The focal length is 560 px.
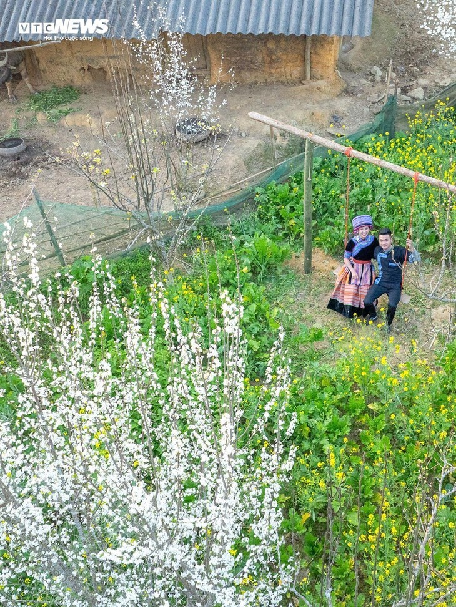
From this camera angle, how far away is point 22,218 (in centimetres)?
673

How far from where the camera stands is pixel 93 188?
7773 millimetres

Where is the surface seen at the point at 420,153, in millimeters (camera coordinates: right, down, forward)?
(2629, -2053, 7637)

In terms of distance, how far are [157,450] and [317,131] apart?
609 cm

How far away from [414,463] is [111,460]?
7.79ft

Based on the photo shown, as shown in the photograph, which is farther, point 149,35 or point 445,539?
point 149,35

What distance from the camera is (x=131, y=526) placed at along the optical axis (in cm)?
315

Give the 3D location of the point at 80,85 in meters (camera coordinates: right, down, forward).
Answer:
(-2.82, -4.16, 10.68)

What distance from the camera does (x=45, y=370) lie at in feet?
18.0

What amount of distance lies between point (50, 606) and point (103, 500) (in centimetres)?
117

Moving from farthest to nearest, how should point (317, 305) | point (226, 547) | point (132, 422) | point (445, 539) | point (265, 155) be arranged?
point (265, 155), point (317, 305), point (132, 422), point (445, 539), point (226, 547)

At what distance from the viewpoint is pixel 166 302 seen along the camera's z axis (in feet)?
14.9

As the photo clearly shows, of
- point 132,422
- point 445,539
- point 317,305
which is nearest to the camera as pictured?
point 445,539

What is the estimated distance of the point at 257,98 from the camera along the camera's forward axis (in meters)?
9.55

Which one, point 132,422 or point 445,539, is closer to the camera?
point 445,539

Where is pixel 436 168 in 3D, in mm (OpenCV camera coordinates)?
(2701, -1753, 7238)

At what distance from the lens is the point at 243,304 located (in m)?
6.02

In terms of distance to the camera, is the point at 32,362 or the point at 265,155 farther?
the point at 265,155

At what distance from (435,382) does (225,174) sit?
474 centimetres

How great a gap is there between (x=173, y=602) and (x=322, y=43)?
8.76 m

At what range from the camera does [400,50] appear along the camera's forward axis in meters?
11.1

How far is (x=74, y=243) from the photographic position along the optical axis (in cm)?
671

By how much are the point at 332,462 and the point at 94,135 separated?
22.7 ft
